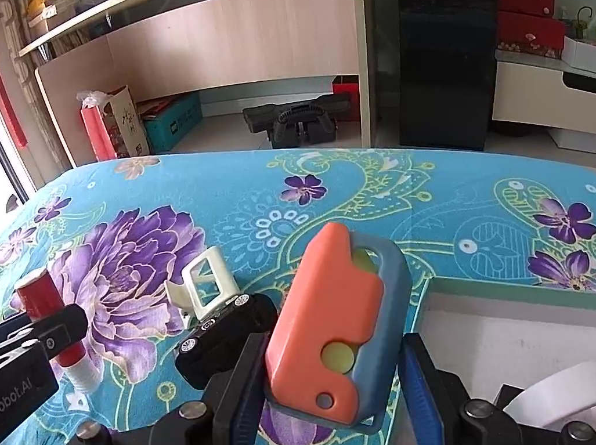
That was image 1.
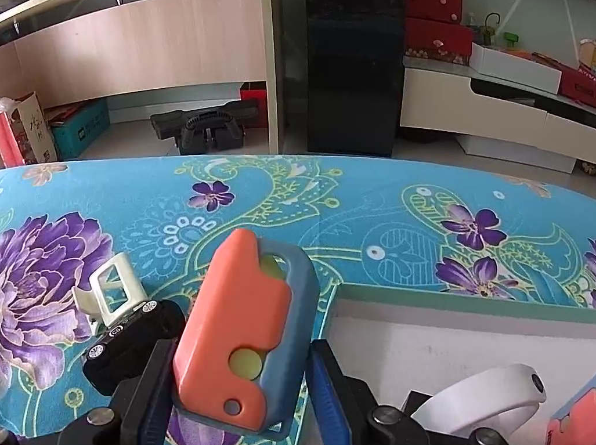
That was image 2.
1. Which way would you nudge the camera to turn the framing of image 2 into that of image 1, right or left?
left
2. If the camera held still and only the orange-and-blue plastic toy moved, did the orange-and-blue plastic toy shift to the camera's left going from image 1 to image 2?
yes
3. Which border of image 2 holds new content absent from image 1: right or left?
right
